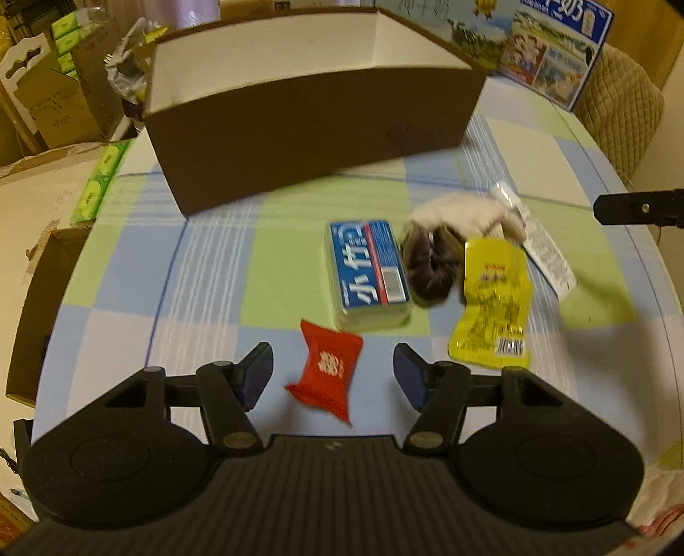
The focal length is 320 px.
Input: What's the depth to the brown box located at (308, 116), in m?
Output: 0.248 m
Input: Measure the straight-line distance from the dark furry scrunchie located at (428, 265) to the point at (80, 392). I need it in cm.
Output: 30.2 cm
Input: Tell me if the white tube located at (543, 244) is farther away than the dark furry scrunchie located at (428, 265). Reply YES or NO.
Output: YES
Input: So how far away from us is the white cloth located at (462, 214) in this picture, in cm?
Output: 24.4 cm
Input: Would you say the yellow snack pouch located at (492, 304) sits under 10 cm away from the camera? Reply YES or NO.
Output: NO
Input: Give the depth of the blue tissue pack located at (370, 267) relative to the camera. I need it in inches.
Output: 9.1 in
